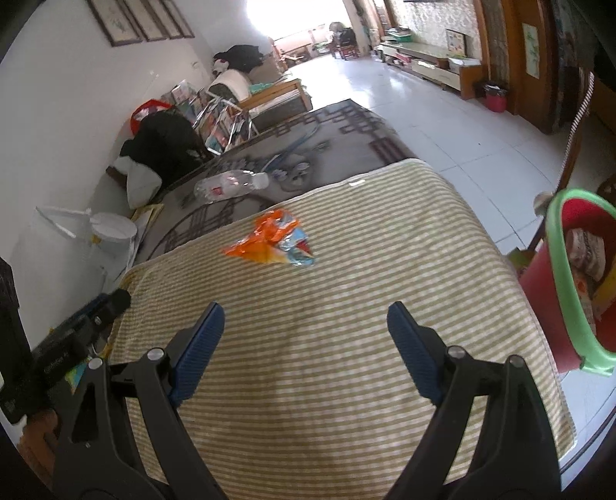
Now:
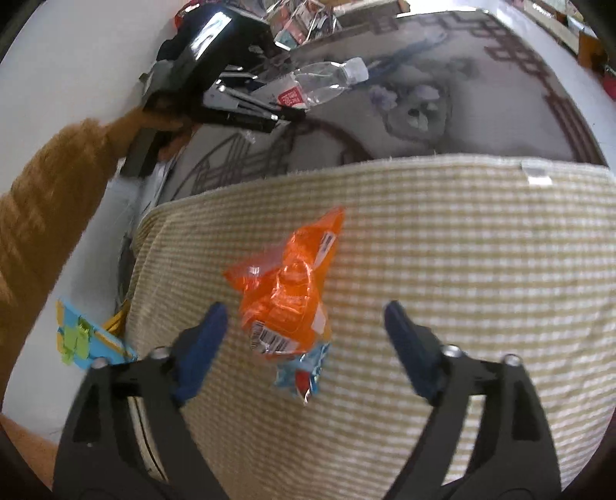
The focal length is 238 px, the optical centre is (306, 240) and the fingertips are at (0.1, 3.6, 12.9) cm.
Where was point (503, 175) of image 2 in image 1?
[339, 189]
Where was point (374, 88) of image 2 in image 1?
[275, 171]
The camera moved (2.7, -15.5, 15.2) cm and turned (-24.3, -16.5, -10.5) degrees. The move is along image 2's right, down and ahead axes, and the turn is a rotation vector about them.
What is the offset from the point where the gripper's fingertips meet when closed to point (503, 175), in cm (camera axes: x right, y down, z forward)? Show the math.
Match in image 1: (339, 189)
Lens distortion: too large to triangulate
Depth ~ 12.7 cm
Right of the camera ~ 14.8 cm
Down from the camera ~ -4.9 cm
Offset = (right, down, depth) - fingertips = (14.8, -4.9, 12.7) - (0.1, 3.6, 12.9) = (14.7, -8.5, -0.2) cm
Between the fingers? no
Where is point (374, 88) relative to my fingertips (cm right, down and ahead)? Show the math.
Match in image 1: (275, 171)
Lens distortion: too large to triangulate
Depth ~ 22.3 cm
Right of the camera ~ 7.8 cm
Down from the camera ~ -17.5 cm
Offset = (right, down, depth) - fingertips = (7.8, -17.5, 22.3) - (0.1, 3.6, 12.9) = (7.7, -21.1, 9.4) cm
Between the fingers? no
